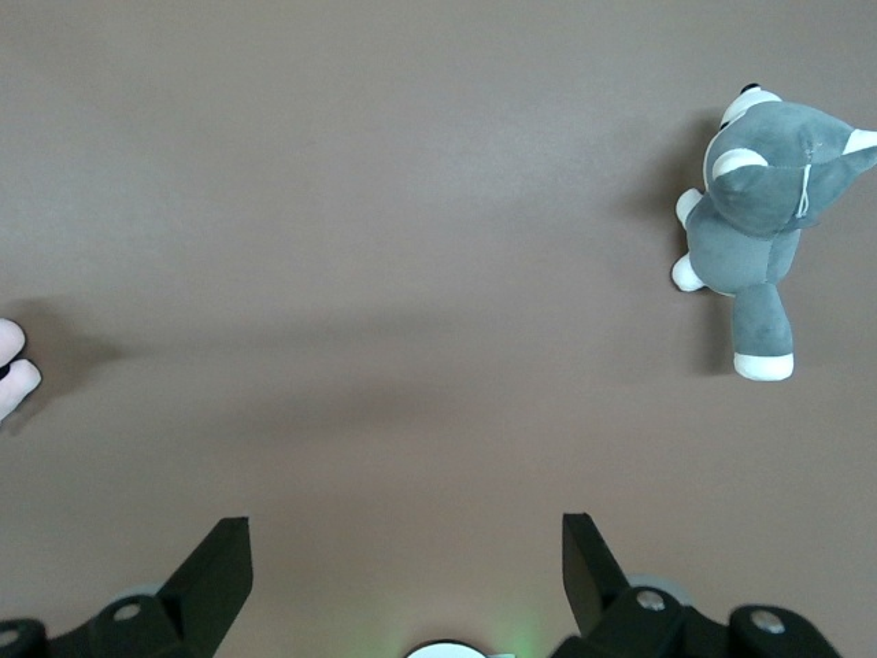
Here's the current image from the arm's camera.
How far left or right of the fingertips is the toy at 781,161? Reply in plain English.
Estimate: 293 mm right.
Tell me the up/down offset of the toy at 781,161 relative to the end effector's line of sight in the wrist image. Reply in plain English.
Move 167 mm up.
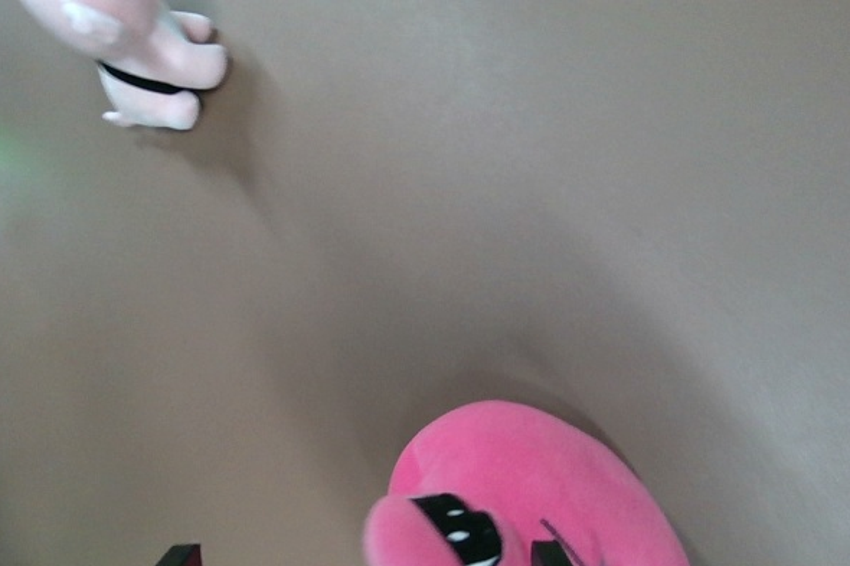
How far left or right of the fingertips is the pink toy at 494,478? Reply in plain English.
Estimate: 53 mm right.
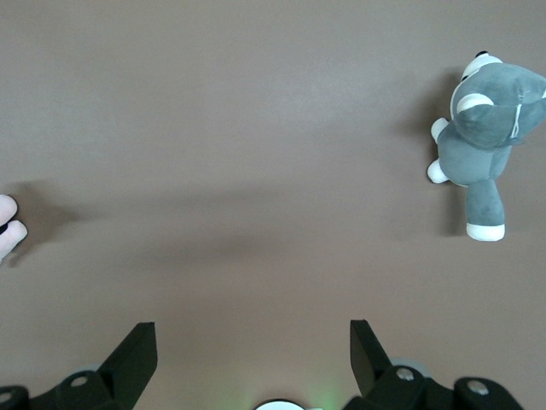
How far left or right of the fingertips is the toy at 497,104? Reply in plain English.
Estimate: 300 mm right.
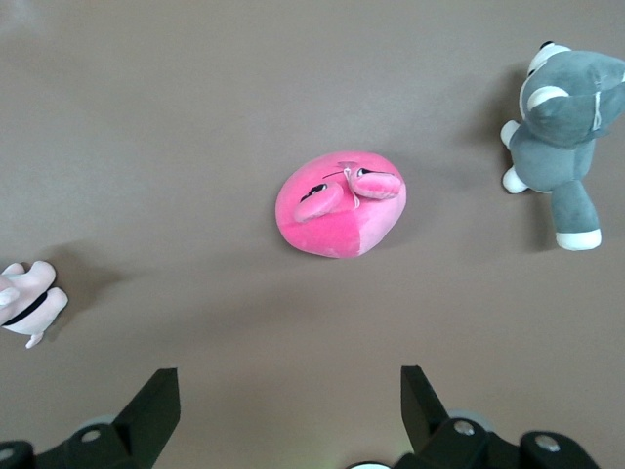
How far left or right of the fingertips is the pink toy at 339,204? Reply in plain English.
Estimate: 43 mm right.
